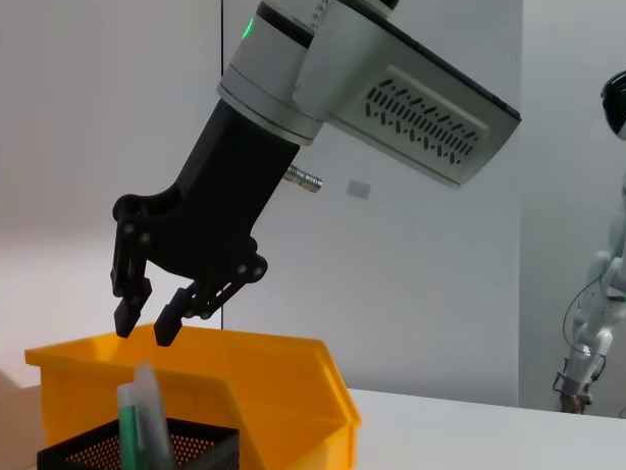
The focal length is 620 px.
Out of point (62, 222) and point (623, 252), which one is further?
point (623, 252)

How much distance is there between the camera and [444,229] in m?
0.796

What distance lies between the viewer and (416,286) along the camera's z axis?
806mm

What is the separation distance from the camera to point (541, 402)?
232.3 centimetres

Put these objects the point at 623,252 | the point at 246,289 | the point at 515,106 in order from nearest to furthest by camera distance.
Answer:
the point at 515,106, the point at 246,289, the point at 623,252

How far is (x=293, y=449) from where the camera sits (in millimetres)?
494

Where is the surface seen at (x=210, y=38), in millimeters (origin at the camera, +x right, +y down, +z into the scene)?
(-139, -268, 848)

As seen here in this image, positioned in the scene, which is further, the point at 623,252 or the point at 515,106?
the point at 623,252

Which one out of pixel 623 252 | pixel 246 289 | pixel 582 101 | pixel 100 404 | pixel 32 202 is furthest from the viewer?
pixel 582 101

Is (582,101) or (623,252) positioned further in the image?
(582,101)

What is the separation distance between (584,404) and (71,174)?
1654mm

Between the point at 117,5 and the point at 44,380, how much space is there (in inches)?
15.82

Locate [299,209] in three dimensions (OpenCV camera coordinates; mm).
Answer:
(-19, -35, 849)

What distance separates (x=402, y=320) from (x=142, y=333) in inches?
14.32

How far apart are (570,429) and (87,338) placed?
0.487 metres

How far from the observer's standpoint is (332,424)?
0.493 metres

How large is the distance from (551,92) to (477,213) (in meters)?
1.731

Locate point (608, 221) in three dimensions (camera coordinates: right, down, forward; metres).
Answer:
(1.063, -0.048, 2.273)

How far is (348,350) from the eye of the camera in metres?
0.829

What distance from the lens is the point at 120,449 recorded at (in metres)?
0.347

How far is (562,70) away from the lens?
7.532 feet

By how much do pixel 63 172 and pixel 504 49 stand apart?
0.534 metres

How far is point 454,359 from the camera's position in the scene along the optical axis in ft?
2.601
